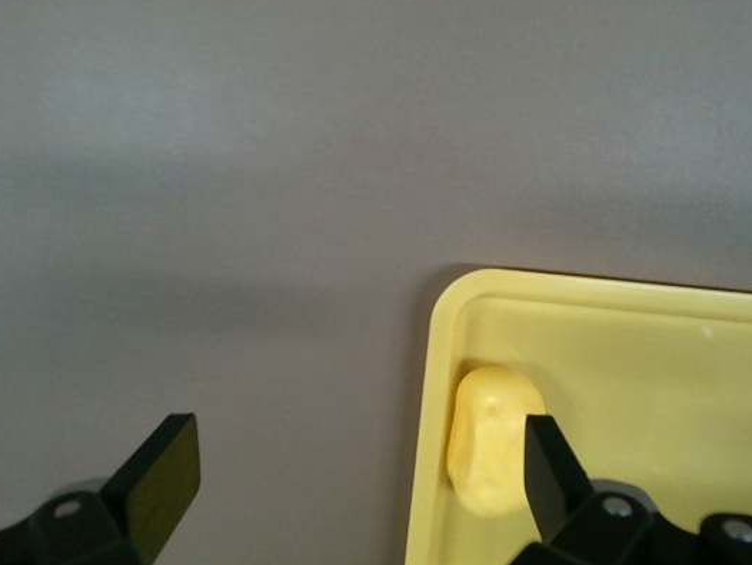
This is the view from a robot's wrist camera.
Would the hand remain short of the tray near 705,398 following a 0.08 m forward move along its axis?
Yes.
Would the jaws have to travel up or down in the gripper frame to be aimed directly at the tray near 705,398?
Down.
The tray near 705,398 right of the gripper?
Yes.
